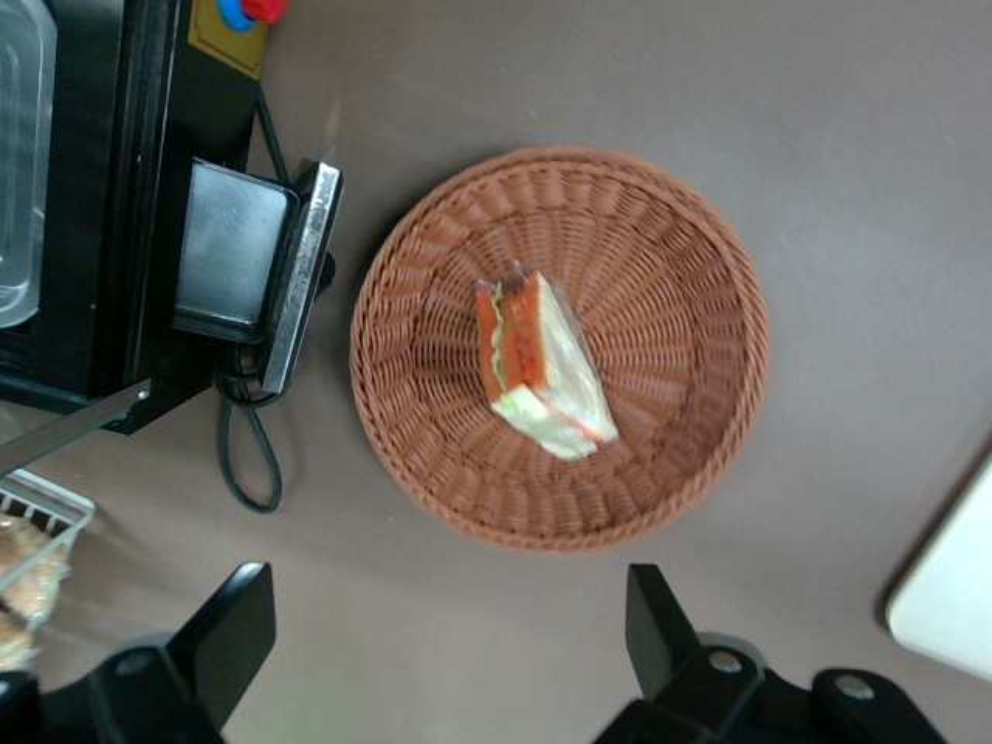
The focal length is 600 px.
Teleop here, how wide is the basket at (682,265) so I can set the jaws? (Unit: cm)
28.9 centimetres

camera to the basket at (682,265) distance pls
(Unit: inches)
17.1 inches

